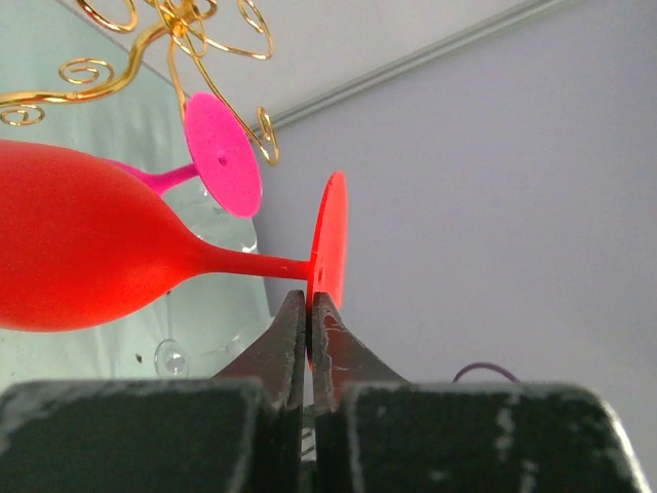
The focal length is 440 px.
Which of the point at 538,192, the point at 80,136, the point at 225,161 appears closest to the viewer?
the point at 225,161

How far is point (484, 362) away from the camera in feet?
2.832

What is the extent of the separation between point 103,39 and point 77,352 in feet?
1.720

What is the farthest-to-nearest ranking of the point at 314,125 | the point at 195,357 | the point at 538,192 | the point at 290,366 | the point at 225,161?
the point at 314,125, the point at 538,192, the point at 195,357, the point at 225,161, the point at 290,366

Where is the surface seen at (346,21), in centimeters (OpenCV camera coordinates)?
(3.4, -44.0, 86.0)

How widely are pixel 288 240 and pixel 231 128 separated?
0.799 metres

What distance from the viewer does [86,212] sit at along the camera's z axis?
0.119 meters

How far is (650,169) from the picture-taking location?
2.678ft

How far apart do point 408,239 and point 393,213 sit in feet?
0.228

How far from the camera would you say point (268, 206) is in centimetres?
110.7

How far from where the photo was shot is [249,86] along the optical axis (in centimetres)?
97.9

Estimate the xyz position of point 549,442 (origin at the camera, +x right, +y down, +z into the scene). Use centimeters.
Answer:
(1.6, 1.4, 3.2)

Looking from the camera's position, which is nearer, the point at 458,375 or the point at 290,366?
the point at 290,366

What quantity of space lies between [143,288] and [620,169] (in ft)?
3.088

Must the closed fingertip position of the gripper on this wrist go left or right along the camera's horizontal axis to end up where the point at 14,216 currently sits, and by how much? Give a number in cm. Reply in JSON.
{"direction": "left", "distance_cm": 7.5}

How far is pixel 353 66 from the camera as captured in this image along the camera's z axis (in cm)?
99.6

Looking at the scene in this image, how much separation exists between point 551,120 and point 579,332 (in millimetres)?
419

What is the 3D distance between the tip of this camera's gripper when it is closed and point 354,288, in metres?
0.844

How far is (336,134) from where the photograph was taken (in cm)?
107.3

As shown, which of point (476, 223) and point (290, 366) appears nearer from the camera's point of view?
point (290, 366)

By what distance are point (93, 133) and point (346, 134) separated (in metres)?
0.585

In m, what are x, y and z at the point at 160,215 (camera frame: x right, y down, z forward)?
(-0.051, -0.009, 0.132)

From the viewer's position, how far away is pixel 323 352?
92 mm

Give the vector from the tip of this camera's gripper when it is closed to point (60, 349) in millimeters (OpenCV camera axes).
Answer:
(-295, 98, 335)

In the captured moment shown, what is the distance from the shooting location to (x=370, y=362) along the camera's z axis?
0.286 feet

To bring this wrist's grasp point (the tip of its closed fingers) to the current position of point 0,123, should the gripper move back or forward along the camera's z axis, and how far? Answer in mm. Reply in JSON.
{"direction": "forward", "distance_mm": 349}

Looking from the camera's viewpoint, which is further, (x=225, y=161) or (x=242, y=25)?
(x=242, y=25)
